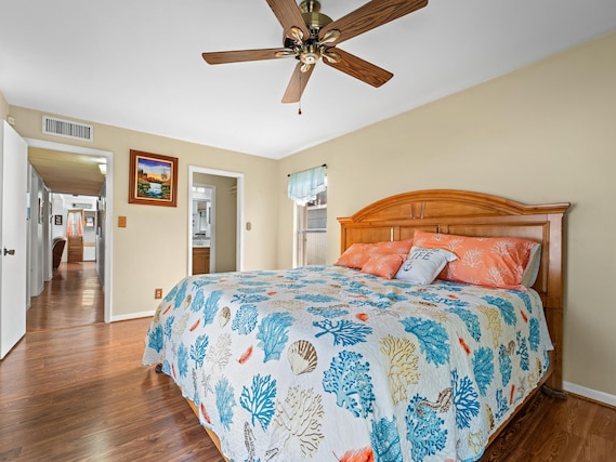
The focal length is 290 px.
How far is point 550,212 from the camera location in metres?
2.16

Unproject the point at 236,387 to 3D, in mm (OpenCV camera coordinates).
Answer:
(-294, 639, 1184)

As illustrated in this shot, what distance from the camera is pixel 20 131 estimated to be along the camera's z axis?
2928 mm

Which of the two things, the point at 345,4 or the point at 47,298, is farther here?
the point at 47,298

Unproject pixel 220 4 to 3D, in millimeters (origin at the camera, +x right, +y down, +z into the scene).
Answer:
(-519, -1328, 1704)

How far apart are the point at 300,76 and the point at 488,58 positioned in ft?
4.78

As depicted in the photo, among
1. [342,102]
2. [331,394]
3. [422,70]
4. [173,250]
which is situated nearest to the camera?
[331,394]

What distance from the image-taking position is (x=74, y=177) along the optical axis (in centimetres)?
566

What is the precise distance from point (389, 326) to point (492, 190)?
6.46 feet

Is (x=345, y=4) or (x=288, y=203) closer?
(x=345, y=4)

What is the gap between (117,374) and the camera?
83.5 inches

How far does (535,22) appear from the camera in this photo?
6.28 ft

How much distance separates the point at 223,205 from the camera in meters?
5.88

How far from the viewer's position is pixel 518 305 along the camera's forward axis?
176 cm

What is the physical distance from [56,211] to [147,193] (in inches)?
357

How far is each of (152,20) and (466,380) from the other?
2560 mm

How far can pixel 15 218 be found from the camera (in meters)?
2.54

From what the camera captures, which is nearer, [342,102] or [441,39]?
[441,39]

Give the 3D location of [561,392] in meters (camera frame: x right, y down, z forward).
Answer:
(1.73, 1.11, 2.13)

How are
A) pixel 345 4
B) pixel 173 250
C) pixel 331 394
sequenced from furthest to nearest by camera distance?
pixel 173 250 > pixel 345 4 > pixel 331 394

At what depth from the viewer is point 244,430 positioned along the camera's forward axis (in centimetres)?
111

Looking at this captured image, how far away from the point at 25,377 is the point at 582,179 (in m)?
4.15

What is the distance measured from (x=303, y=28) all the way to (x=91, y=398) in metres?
2.53
